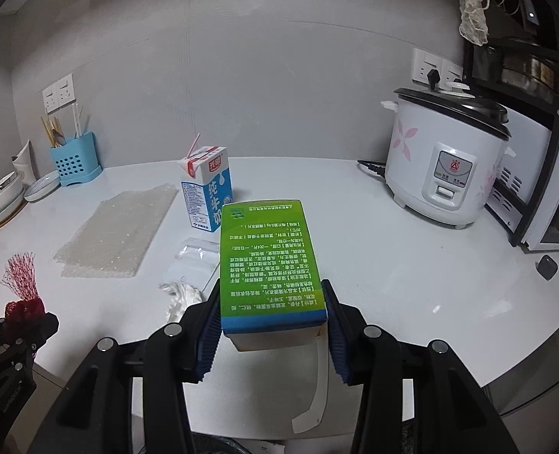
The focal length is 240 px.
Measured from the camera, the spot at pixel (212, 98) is four hundred seventy-one millimetres away.
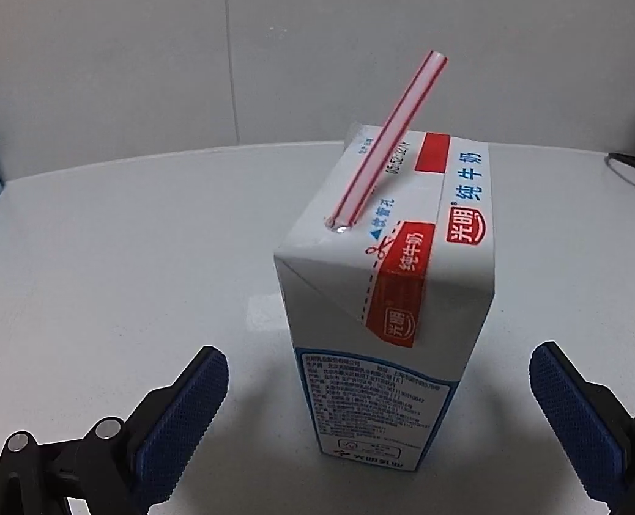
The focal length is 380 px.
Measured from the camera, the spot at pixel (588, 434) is sixty-two millimetres away.
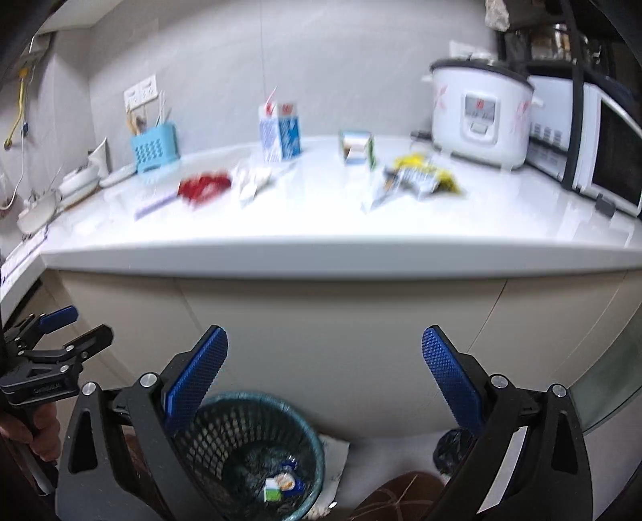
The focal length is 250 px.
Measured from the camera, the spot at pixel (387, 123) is five hundred ninety-eight millimetres away.
